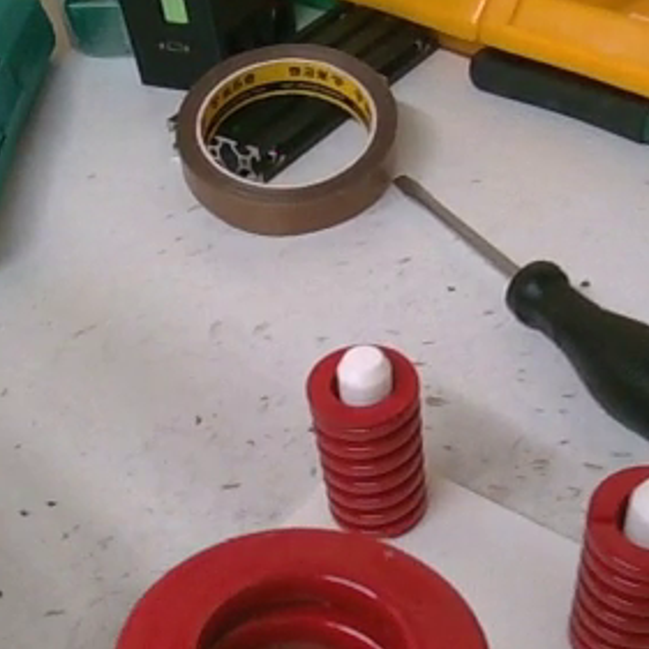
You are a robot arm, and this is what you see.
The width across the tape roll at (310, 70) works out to 0.094 m.
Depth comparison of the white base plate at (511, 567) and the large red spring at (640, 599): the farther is the white base plate.
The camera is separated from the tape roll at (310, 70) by 0.410 m.
